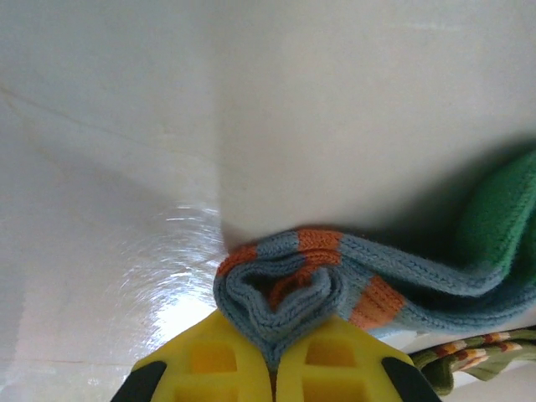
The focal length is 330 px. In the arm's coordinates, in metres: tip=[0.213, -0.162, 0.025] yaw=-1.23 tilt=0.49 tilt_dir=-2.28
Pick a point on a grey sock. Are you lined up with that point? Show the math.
Grey sock: at (419, 280)
Spot straight below the gripper: (264, 286)
Offset right in the picture ≈ 0.036 m
Offset up in the picture ≈ 0.018 m
Picture right, in the arm's axes = (cos(yaw), sin(yaw)) = (cos(-1.23), sin(-1.23)) = (0.334, -0.942)
Picture up, in the arm's axes = (-sin(yaw), cos(yaw)) = (0.942, 0.334)
Move = offset right × picture right + offset up × picture up = 0.036 × (0.334, -0.942) + 0.018 × (0.942, 0.334) = (0.029, -0.028) m
Goal = tip + move = (0.213, -0.162) + (0.029, -0.028) = (0.242, -0.190) m
Length of the move = √(0.029² + (-0.028)²) = 0.040 m
Lined up (within 0.02 m)? 0.040 ≥ 0.02, so no
